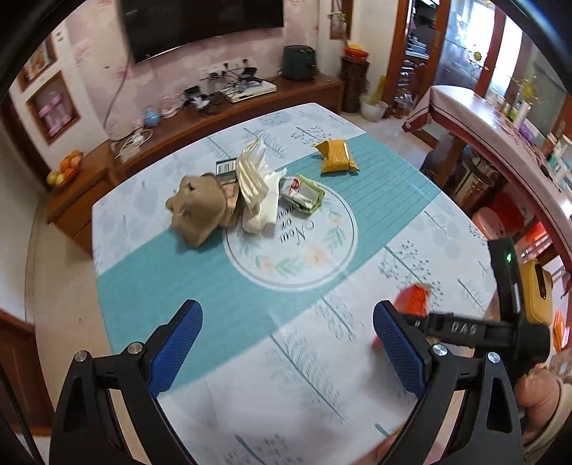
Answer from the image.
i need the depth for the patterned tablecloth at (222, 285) 0.281 metres.
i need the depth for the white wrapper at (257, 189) 0.270 metres.
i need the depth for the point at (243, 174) 0.275 metres.
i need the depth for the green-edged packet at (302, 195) 0.353 metres.
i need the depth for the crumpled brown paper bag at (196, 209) 0.270 metres.
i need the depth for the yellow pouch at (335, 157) 0.370 metres.
